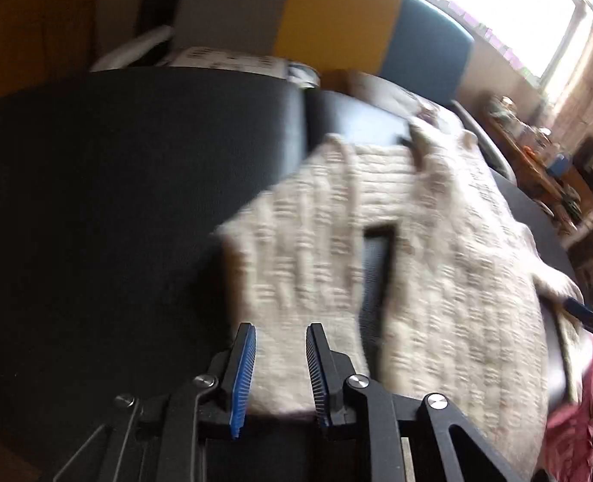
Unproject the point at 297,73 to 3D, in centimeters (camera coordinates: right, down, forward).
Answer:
(1.1, -46.5, 62.9)

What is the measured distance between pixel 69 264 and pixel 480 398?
1.109 feet

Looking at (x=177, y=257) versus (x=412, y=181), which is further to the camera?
(x=412, y=181)

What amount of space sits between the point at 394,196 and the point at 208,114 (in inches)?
8.91

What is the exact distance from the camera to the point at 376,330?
0.594 ft

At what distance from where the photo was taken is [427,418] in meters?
0.058

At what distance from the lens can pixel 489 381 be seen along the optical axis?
0.501 feet

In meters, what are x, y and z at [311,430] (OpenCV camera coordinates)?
(0.011, 0.116, 0.132)

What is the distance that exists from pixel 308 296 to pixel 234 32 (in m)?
0.888

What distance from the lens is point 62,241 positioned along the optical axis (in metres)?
0.150

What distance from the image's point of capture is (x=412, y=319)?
7.00 inches

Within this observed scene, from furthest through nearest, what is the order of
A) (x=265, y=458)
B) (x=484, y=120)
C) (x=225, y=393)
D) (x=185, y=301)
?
(x=484, y=120) > (x=185, y=301) > (x=265, y=458) > (x=225, y=393)

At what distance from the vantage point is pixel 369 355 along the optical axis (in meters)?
0.169

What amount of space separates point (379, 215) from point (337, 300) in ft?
0.298

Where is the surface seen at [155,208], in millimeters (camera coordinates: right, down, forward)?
(-110, -28, 187)

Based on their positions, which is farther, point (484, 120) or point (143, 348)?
point (484, 120)

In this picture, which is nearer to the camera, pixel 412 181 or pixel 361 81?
pixel 412 181

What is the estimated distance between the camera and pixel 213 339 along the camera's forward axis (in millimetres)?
146

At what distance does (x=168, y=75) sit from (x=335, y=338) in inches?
16.74

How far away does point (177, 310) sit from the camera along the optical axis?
0.490ft

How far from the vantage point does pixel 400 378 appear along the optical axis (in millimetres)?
149

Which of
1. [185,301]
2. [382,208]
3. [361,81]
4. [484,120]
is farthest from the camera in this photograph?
[484,120]

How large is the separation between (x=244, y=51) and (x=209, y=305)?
87.1 cm
